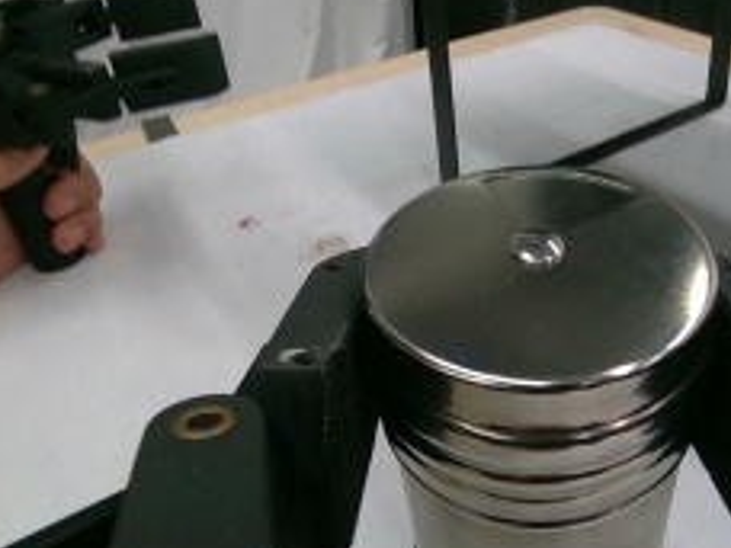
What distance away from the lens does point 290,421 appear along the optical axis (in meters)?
0.070

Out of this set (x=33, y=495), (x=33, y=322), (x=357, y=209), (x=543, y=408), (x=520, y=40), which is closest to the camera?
(x=543, y=408)

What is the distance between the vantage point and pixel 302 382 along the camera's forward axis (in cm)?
6.9

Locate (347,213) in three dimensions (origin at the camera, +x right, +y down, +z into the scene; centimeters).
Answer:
(-0.8, -3.1, 36.3)

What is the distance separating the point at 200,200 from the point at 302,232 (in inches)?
2.87

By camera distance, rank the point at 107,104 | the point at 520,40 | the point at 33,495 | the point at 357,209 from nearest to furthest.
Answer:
the point at 33,495
the point at 107,104
the point at 357,209
the point at 520,40

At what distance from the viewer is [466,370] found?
6.6cm

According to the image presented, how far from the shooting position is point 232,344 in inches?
11.50

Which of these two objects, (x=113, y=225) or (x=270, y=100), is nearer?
(x=113, y=225)

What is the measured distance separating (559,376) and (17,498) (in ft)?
0.765

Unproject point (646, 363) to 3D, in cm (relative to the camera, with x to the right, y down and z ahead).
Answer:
(2.7, 0.9, 6.4)

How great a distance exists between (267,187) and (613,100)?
9.02 inches

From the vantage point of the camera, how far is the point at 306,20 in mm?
1628

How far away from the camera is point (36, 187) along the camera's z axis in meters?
0.330

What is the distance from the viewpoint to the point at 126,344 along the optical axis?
302mm

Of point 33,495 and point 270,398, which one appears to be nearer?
point 270,398

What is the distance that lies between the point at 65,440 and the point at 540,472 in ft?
0.766

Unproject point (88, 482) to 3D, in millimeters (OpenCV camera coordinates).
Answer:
(-91, 69, 246)

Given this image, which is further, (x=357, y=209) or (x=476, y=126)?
(x=476, y=126)

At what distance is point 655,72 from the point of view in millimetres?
469

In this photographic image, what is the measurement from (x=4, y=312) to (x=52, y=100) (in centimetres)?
12.1

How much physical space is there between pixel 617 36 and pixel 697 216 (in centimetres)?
26.7

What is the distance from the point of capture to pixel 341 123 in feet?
1.496
